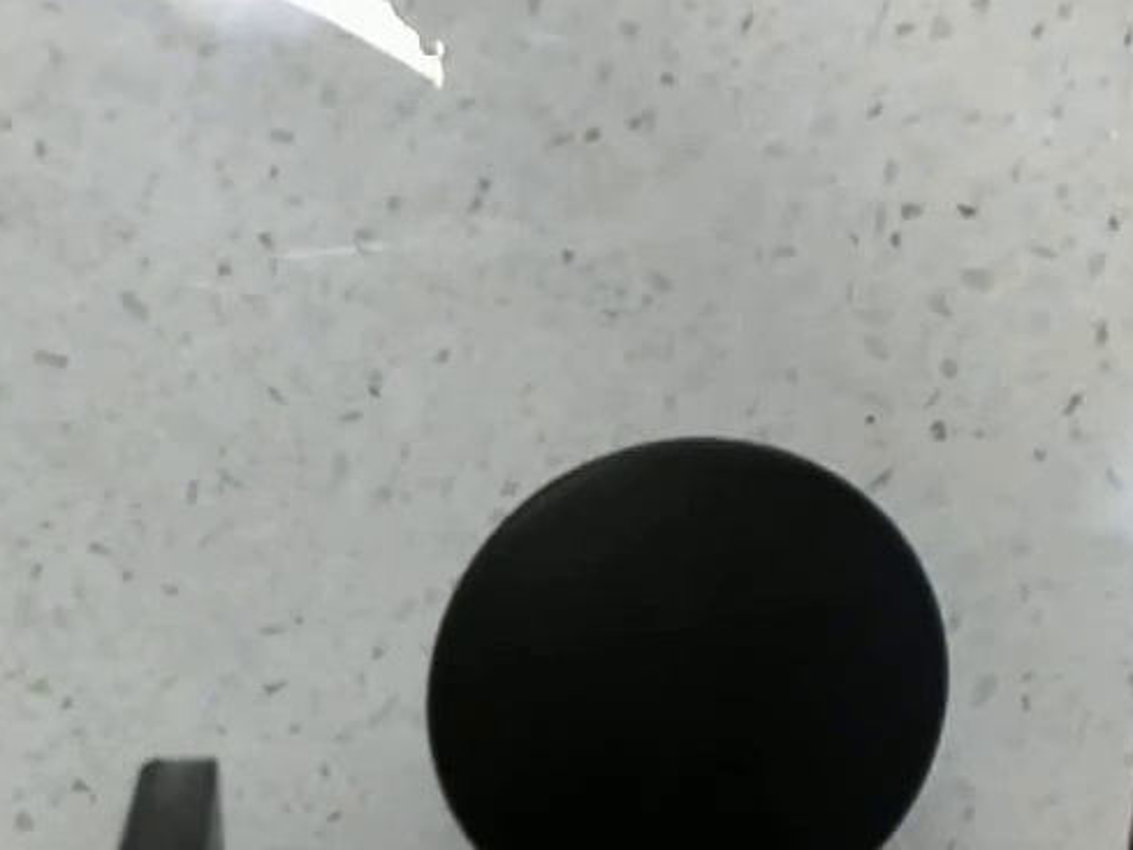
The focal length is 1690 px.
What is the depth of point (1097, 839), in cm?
26.6
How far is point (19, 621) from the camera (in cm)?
24.8
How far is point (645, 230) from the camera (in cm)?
23.8
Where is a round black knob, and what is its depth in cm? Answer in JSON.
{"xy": [691, 689], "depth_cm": 18.5}
